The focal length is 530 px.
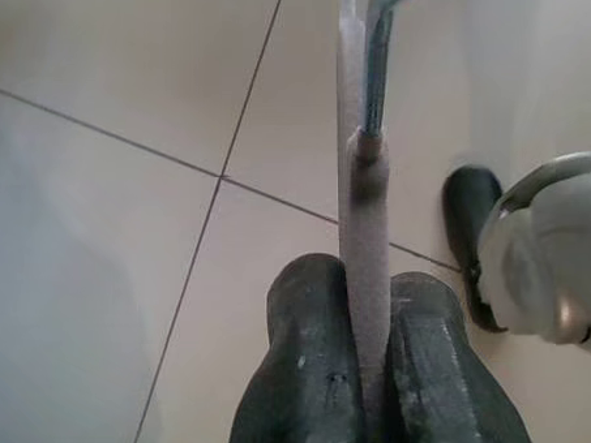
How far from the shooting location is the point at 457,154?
60.9cm

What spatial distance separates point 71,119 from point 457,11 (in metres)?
0.524

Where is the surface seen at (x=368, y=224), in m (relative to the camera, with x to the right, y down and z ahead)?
(0.011, 0.001, 0.081)

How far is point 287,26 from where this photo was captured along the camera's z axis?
2.071 ft

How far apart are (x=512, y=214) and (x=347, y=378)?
0.900ft

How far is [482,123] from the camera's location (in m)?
0.599

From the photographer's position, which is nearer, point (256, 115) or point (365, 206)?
point (365, 206)

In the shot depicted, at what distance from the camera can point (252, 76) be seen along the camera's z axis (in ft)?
2.135

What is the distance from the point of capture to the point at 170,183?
0.698 meters

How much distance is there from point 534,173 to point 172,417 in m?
0.606

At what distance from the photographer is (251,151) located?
2.169ft

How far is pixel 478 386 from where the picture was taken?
0.210 feet

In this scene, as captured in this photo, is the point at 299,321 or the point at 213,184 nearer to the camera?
the point at 299,321

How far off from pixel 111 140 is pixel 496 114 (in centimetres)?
48.8

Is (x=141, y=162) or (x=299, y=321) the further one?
(x=141, y=162)

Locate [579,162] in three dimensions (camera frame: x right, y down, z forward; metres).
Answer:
(0.157, -0.033, 0.290)

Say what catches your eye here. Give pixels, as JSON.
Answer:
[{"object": "metal hook", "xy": [377, 67]}]

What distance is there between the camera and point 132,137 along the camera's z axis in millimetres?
710
